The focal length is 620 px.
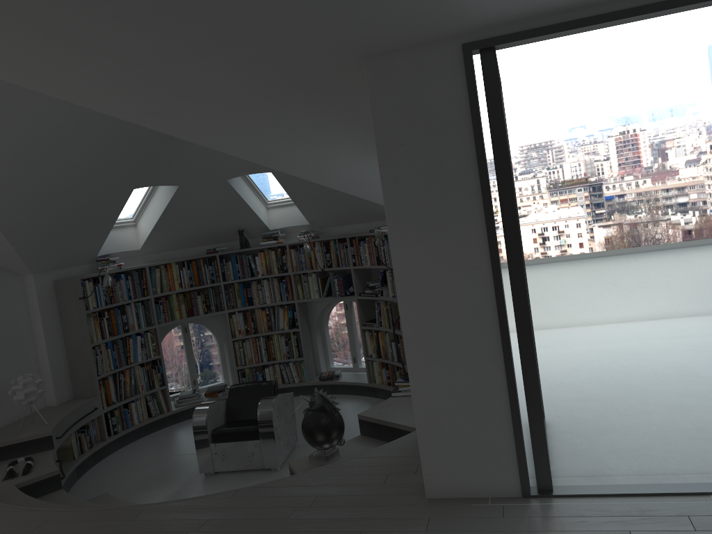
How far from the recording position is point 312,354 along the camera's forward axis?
8.44 meters

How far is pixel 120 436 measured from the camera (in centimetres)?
719

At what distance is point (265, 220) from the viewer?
8.24 meters

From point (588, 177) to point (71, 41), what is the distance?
17703 millimetres

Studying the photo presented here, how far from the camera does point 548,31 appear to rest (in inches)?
119

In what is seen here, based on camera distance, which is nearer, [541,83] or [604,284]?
[604,284]

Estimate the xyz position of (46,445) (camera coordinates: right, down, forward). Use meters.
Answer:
(-2.93, 1.86, 5.83)

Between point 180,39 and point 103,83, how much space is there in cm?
64

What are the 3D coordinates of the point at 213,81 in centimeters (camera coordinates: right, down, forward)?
(-80, -94, 347)

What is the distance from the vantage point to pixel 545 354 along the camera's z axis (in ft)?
19.6

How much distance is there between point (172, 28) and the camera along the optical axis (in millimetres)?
3043

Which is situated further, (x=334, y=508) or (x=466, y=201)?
(x=334, y=508)

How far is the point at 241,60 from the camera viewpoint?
3296 mm

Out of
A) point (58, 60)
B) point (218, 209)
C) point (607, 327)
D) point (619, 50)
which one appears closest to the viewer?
point (58, 60)

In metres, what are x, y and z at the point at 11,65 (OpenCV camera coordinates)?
(-1.83, -0.97, 3.27)

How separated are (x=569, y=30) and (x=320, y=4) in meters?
1.22

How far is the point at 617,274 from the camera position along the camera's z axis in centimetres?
675

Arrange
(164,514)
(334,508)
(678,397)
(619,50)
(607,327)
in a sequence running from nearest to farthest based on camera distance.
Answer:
1. (334,508)
2. (164,514)
3. (678,397)
4. (607,327)
5. (619,50)

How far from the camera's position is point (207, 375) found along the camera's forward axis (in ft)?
82.4

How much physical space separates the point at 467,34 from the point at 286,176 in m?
4.23

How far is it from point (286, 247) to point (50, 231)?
9.48 ft

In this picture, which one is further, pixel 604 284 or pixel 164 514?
pixel 604 284

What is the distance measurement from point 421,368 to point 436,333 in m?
0.21
